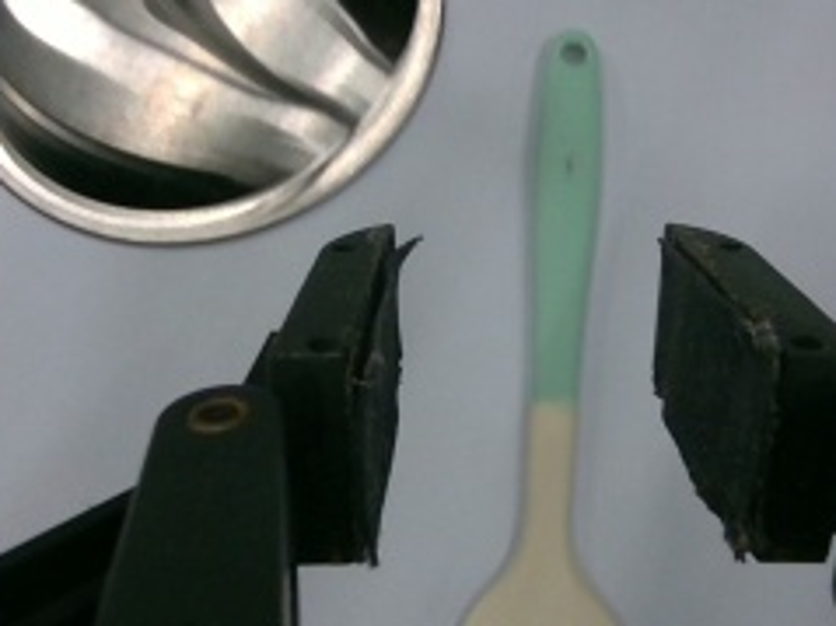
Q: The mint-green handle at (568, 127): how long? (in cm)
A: Tip to tip, the mint-green handle at (568, 127) measures about 10.3 cm.
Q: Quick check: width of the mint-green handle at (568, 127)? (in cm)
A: The true width of the mint-green handle at (568, 127) is 1.6 cm.
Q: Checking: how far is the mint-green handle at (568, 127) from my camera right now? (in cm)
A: From the lens, the mint-green handle at (568, 127) is about 21.0 cm away.
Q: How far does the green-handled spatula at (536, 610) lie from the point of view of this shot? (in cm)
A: The scene depth at the green-handled spatula at (536, 610) is 17.7 cm.
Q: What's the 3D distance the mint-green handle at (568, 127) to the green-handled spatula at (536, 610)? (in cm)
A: From the mint-green handle at (568, 127) to the green-handled spatula at (536, 610) it is 12.2 cm.
